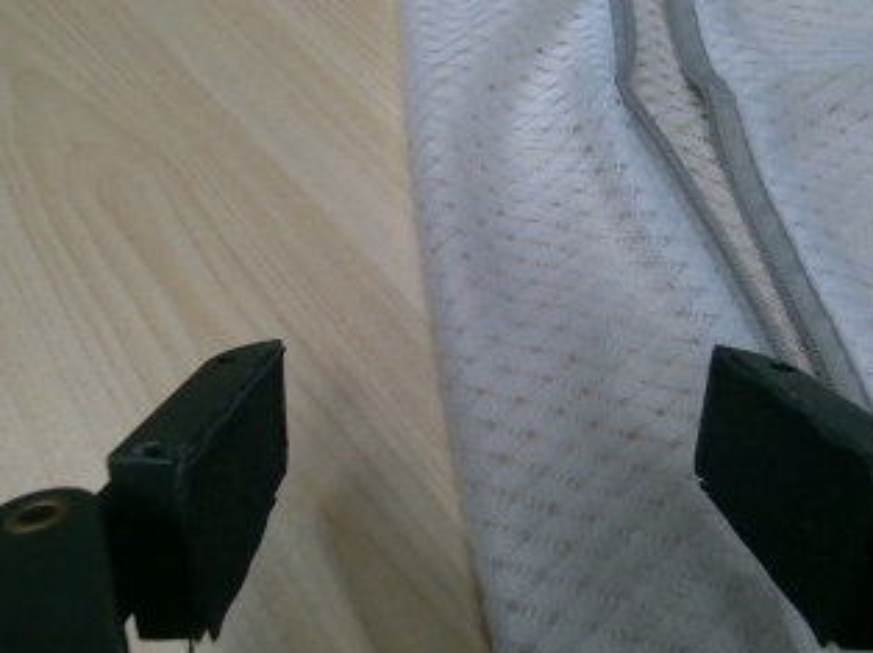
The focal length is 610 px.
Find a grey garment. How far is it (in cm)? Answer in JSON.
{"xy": [588, 301], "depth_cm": 12.9}
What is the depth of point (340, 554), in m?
0.108
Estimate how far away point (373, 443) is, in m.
0.117
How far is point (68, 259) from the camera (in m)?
0.140
